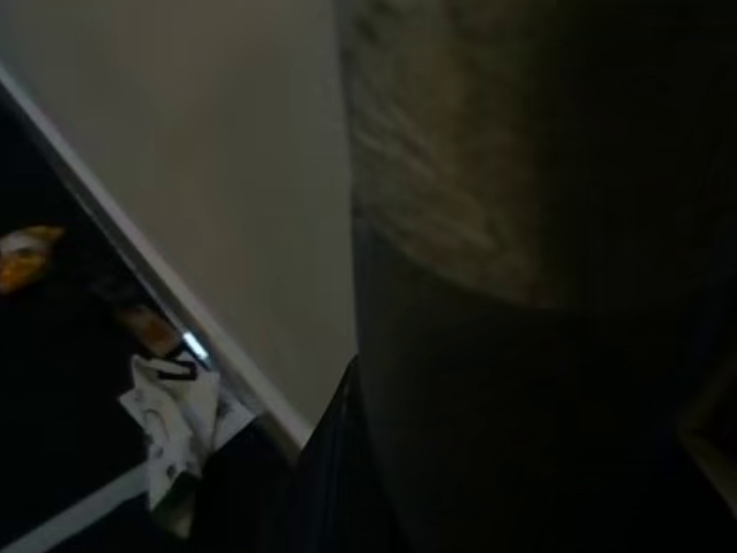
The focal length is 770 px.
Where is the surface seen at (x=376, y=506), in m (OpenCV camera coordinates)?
(0.001, 0.020, 0.066)

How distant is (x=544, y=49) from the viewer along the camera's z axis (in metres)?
0.055

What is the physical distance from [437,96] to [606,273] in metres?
0.020

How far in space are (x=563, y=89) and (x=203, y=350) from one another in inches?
34.28

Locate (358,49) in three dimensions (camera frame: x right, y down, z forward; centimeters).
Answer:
(-0.1, -1.8, 6.2)

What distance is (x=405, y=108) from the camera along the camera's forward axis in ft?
0.204

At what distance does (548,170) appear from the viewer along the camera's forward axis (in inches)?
2.36

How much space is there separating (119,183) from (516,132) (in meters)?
0.871

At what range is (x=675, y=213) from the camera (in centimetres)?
5.9

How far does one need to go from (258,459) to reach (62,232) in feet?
1.383

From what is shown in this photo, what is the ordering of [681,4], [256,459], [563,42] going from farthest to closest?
1. [256,459]
2. [681,4]
3. [563,42]

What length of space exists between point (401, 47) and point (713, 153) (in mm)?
26

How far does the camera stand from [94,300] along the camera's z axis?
95.0 centimetres

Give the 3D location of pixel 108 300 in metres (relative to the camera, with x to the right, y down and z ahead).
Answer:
(-0.308, 0.028, 0.947)

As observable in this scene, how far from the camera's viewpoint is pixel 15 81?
1.103 m

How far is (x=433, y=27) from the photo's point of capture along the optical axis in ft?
0.246

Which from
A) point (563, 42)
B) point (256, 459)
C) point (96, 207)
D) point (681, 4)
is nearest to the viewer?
point (563, 42)

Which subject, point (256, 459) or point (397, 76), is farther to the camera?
point (256, 459)

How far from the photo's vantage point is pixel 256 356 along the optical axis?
0.789 m

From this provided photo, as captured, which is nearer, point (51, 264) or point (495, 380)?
point (495, 380)

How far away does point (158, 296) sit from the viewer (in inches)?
37.09

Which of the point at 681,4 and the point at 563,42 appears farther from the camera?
the point at 681,4
